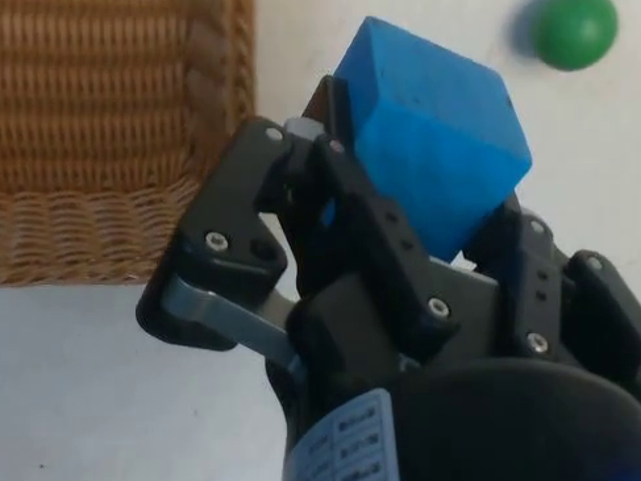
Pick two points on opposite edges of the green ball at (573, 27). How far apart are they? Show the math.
Actual size ≈ 4.1 cm
Edges: (532, 27), (617, 27)
Size in the image = 617 − 532 = 85 px
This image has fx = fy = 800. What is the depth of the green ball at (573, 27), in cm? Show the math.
Distance from the camera = focal length × actual size ÷ size in the image = 800 × 4.1 ÷ 85 = 38.6 cm
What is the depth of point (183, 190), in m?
0.462
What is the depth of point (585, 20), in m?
0.398
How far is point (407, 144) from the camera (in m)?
0.199
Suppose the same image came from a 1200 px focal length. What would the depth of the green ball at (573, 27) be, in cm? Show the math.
Distance from the camera = focal length × actual size ÷ size in the image = 1200 × 4.1 ÷ 85 = 57.9 cm
